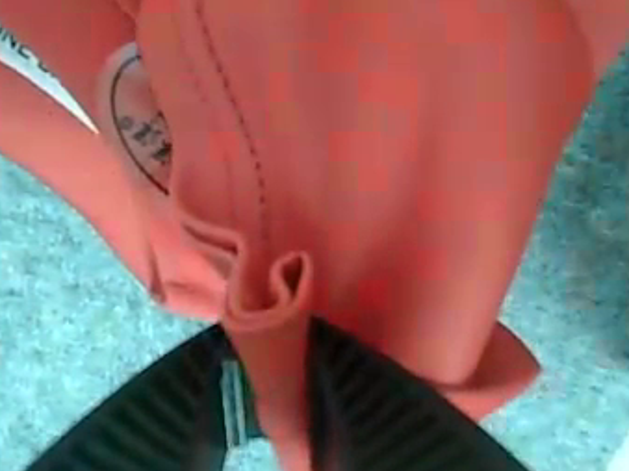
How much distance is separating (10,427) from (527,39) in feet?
0.446

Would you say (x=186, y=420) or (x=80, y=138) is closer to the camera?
(x=186, y=420)

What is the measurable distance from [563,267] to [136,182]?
8.8 centimetres

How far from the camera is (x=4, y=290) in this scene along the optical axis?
0.172 m

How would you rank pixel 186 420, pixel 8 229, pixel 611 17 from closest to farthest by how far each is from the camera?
pixel 186 420, pixel 611 17, pixel 8 229

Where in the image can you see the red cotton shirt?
(403, 26)

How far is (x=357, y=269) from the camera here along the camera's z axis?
0.143 m

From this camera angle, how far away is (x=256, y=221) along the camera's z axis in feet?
0.452

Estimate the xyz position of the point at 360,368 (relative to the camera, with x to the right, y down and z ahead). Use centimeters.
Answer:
(0.6, 1.8, 11.8)

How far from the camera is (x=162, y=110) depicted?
5.37 inches

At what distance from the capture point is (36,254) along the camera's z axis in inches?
6.63

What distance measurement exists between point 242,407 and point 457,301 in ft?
0.139

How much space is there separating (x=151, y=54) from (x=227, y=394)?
56 mm

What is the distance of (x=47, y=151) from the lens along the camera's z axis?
14.8cm

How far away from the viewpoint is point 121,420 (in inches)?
4.13

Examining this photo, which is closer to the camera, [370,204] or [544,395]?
[370,204]

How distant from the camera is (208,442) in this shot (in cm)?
11.0

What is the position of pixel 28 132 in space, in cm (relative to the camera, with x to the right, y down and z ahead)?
(-5.0, -1.8, 14.5)
